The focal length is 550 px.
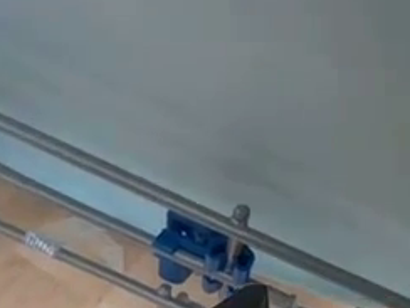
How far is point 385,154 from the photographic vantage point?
0.339 feet

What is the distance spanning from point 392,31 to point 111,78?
6.4 cm

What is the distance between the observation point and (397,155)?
0.102m

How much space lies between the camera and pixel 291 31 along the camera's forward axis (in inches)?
3.96

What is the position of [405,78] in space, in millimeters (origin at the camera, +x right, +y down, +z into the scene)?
(35, -14, 94)

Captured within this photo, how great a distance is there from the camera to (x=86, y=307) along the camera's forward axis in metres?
0.243

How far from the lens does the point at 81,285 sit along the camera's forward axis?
9.80 inches

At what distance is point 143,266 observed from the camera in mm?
255

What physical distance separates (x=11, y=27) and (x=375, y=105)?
83 mm

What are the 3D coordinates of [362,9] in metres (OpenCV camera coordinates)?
(0.026, -0.024, 0.091)

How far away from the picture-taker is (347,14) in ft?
0.306

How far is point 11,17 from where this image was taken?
13.4cm

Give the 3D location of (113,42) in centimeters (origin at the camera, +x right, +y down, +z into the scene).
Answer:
(-1.8, -2.3, 12.4)

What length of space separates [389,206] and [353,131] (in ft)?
0.060

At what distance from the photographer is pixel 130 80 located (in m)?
0.127
